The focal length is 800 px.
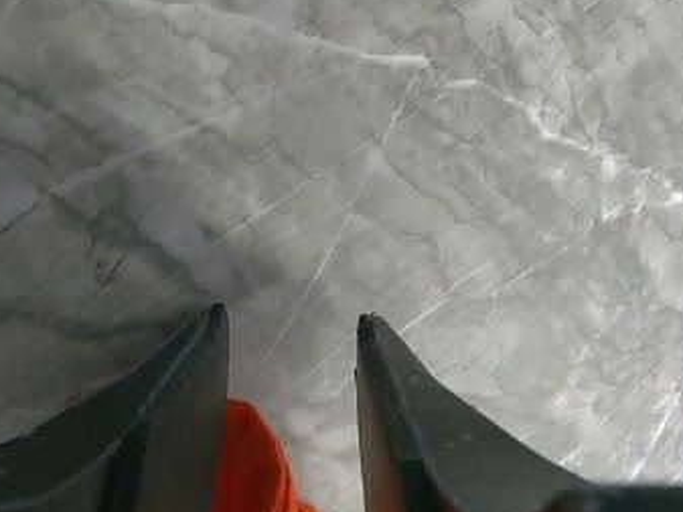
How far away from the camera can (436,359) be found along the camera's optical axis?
19.4 cm

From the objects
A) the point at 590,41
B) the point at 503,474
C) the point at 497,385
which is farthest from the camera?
the point at 497,385

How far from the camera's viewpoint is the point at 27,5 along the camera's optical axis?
0.112 m

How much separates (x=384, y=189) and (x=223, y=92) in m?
0.043

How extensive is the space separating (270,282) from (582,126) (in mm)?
89

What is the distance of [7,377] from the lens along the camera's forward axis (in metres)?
0.132

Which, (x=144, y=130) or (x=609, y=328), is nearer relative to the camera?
(x=144, y=130)

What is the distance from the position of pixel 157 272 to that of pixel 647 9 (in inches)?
5.20

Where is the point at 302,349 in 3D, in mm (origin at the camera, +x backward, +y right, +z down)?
(-168, -8, 20)

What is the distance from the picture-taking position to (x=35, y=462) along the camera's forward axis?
7.8cm

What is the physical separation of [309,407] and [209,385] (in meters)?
0.059

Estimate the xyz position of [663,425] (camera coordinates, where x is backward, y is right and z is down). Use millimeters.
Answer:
(-278, 111, 59)

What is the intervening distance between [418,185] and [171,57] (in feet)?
0.206

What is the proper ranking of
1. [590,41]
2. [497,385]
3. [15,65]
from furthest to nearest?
[497,385] > [590,41] > [15,65]

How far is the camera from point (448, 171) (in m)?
0.173

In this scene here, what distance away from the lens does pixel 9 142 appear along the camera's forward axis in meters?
0.118

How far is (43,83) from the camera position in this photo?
11.8cm

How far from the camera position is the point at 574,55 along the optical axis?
7.13 inches

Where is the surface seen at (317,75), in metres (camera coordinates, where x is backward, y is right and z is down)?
(-0.144, -0.005, -0.033)

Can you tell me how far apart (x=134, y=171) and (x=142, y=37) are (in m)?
0.022

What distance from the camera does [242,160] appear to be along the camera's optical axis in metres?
0.142

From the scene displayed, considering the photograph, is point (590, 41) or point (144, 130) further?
point (590, 41)

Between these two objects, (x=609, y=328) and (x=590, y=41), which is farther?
(x=609, y=328)
